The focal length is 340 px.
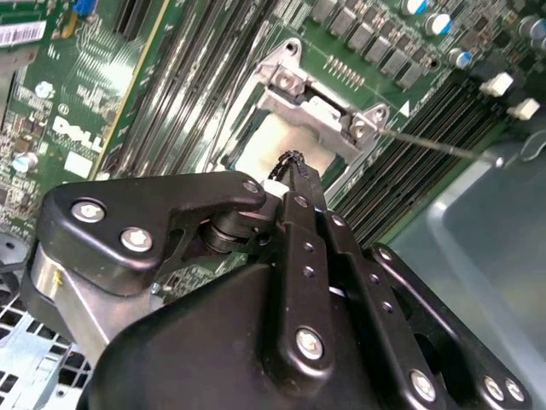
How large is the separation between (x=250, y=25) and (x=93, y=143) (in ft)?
0.347

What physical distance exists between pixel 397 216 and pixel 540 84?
0.098 m

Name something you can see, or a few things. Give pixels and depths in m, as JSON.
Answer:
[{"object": "thin socket lever", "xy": [426, 141], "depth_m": 0.181}, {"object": "pale chip", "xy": [270, 136], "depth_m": 0.174}]

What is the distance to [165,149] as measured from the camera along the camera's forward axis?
18.3 centimetres

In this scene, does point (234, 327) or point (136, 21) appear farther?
point (136, 21)

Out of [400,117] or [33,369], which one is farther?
[33,369]

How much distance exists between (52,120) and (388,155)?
0.182 metres

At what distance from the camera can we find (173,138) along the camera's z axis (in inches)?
7.09

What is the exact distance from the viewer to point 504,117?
0.164 meters

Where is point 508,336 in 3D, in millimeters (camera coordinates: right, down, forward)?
(96, 54, 135)

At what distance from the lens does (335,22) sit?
5.85 inches

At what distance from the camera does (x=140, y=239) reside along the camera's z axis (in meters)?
0.073

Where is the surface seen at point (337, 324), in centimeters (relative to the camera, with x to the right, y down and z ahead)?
(1.6, 3.0, 8.4)

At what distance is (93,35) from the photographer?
15.6 centimetres

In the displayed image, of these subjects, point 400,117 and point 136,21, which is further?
point 400,117

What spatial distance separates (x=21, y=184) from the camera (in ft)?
0.651

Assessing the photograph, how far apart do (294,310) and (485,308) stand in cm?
12.2

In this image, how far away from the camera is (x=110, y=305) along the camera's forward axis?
70 mm
